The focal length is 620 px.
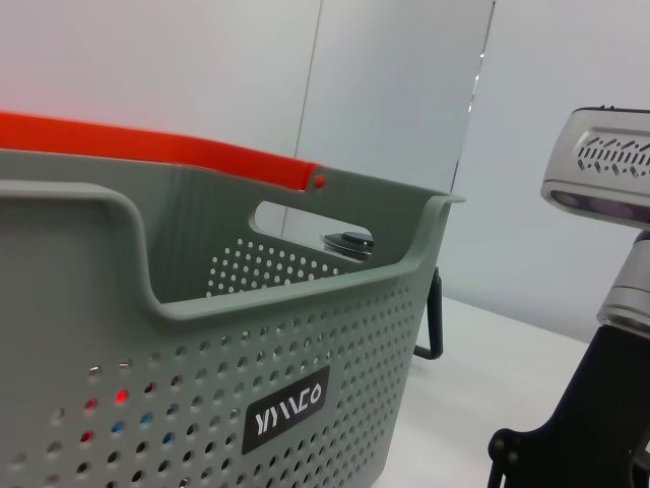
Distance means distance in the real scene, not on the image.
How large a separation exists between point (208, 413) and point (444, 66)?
73.3 cm

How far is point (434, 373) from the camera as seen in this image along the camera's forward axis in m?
0.63

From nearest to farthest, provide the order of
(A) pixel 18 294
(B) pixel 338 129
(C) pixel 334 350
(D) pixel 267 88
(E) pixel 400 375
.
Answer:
(A) pixel 18 294 → (C) pixel 334 350 → (E) pixel 400 375 → (D) pixel 267 88 → (B) pixel 338 129

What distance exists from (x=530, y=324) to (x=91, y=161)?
70.5 cm

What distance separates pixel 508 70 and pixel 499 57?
0.02m

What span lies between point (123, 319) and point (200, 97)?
382 millimetres

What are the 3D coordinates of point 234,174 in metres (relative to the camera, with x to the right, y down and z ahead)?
(-0.068, -0.060, 0.498)

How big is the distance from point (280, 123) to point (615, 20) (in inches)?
20.44

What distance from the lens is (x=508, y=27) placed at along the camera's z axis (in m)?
0.90

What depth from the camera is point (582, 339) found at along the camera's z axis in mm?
895

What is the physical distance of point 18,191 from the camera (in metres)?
0.14

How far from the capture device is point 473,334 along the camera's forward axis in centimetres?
78.8

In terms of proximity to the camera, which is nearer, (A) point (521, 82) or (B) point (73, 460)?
(B) point (73, 460)

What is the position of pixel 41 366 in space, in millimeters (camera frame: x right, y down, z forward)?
(-72, 31, 162)

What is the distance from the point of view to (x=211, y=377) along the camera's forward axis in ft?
0.71

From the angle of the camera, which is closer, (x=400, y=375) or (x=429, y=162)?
(x=400, y=375)

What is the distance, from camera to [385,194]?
427mm

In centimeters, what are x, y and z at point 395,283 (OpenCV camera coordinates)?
(4.1, 1.8, 32.6)

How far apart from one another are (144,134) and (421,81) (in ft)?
1.50

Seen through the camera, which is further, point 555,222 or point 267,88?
point 555,222

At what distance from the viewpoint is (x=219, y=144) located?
1.642ft

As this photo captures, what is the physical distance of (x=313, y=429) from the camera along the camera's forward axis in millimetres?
285

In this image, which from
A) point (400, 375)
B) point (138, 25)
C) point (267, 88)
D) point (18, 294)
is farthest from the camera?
point (267, 88)
